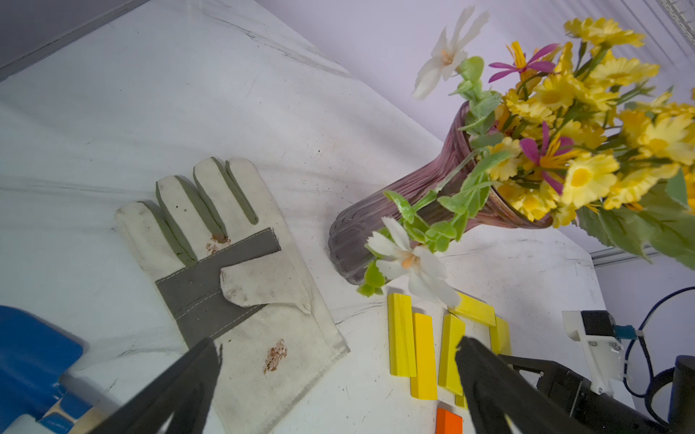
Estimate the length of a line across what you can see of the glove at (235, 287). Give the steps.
Real span ~ 25.5 cm
Edge pixels: (176, 176), (296, 402)
Apparent span = sqrt((296 - 176)**2 + (402 - 176)**2) = 256 px
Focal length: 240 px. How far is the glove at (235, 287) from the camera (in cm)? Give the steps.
Distance = focal length * real span / apparent span = 240 * 25.5 / 256 = 23.9 cm
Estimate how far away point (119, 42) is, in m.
0.304
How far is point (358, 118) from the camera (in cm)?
45.7
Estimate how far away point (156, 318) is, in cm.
22.1
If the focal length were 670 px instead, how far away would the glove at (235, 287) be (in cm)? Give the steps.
Distance = focal length * real span / apparent span = 670 * 25.5 / 256 = 66.7 cm
